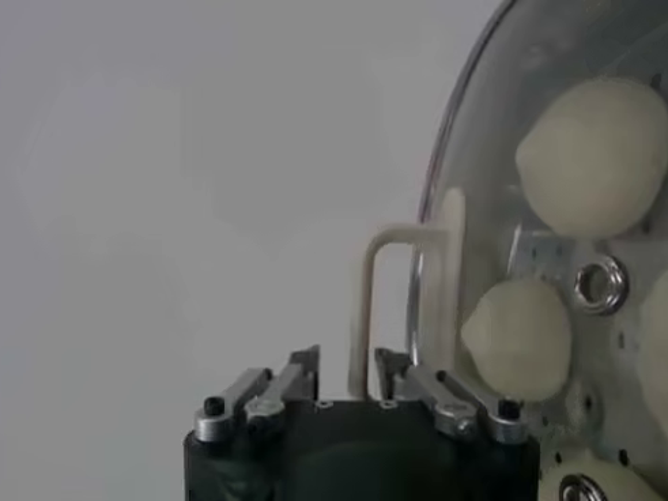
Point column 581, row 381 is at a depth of 0.245m.
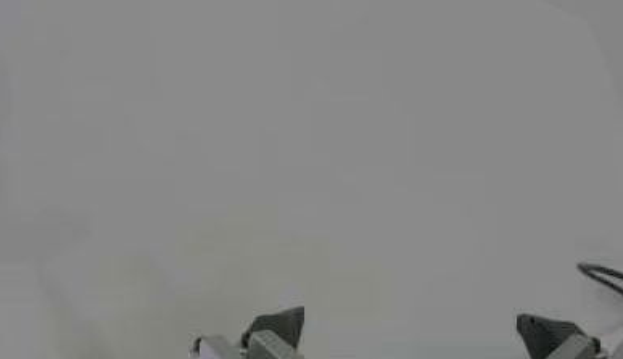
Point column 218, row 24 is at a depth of 0.656m.
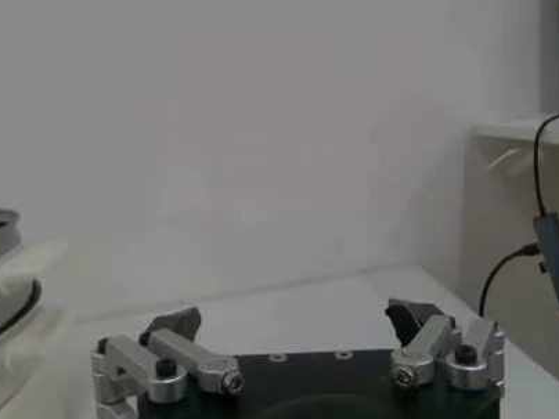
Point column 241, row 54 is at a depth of 0.655m.
